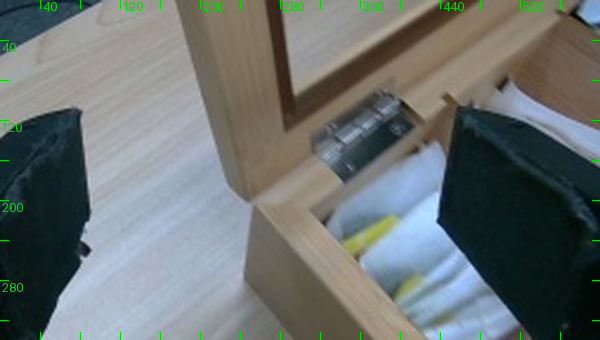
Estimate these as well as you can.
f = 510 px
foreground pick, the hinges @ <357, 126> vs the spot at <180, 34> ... The hinges @ <357, 126>
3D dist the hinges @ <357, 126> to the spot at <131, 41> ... 0.163 m
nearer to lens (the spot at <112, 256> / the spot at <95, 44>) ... The spot at <112, 256>
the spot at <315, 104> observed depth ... 0.160 m
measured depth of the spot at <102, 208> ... 0.227 m
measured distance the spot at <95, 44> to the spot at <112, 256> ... 0.127 m
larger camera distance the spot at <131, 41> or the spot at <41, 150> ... The spot at <131, 41>
